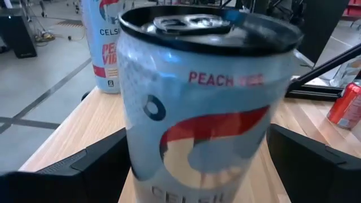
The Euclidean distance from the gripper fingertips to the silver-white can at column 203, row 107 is 2 inches.
